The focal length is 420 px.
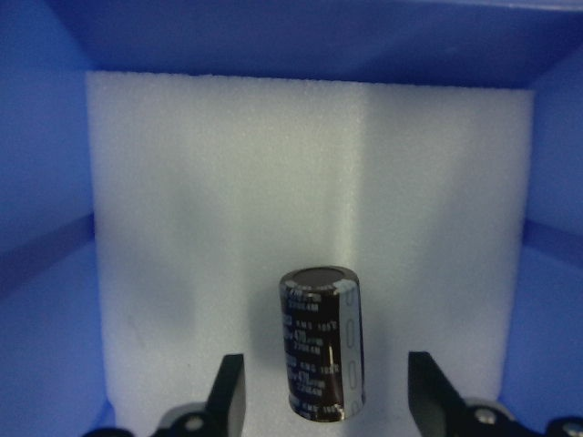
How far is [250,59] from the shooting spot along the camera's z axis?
0.518 ft

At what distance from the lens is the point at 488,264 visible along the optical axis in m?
0.193

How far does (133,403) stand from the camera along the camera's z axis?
192mm

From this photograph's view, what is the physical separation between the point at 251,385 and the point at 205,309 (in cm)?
4.3

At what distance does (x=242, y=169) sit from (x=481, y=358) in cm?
14.4

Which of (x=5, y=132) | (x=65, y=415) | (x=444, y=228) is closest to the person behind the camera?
(x=5, y=132)

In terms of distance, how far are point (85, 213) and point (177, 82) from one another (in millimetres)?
64

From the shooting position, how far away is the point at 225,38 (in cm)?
14.4

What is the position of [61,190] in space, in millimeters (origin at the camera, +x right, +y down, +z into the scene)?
(-86, -9, 153)

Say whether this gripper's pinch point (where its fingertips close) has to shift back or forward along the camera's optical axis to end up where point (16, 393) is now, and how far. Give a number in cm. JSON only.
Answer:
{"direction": "back", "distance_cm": 2.6}

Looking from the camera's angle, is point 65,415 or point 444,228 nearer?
point 65,415

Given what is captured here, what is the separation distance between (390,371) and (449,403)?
86 millimetres

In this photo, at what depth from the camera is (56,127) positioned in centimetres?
14.7

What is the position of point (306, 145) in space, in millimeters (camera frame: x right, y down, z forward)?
(4, -30, 177)

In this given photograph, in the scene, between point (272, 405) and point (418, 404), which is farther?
point (272, 405)

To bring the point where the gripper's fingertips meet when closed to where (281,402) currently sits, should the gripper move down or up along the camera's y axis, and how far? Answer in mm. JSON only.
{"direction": "down", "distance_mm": 28}

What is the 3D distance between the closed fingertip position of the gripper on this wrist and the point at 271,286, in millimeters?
46

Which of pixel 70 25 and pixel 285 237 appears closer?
pixel 70 25

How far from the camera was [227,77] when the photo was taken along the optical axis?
17.0 cm

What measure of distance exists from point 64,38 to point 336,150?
10.8 centimetres

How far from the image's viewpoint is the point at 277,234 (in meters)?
0.183

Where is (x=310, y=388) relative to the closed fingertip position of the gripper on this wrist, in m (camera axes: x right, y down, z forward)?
(-0.006, 0.006, 0.002)

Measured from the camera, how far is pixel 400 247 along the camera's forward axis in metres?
0.189

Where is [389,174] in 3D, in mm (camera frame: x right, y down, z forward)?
(40, -18, 182)

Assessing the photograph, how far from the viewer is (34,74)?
0.133 metres

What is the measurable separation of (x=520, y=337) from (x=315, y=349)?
10.2cm

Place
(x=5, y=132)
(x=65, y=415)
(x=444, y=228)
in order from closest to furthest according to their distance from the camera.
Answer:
1. (x=5, y=132)
2. (x=65, y=415)
3. (x=444, y=228)
